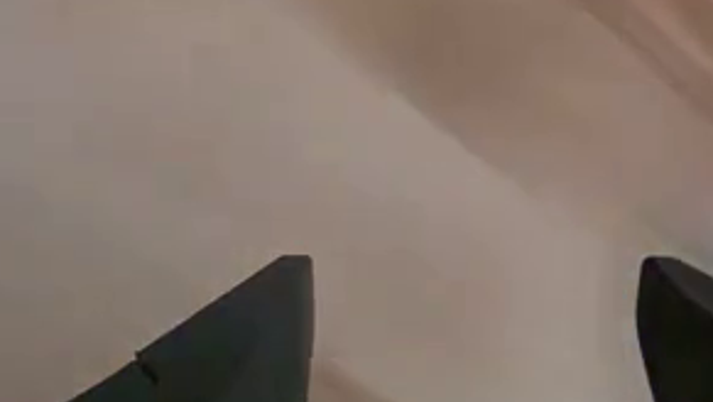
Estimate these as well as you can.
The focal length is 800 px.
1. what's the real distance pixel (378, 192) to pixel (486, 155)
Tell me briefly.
Estimated: 2.1 cm.
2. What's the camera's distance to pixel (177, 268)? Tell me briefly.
13.6 cm from the camera.
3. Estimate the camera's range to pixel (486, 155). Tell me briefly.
Depth: 14.6 cm.
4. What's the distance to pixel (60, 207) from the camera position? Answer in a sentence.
Pixel (60, 207) sits about 13.3 cm away.
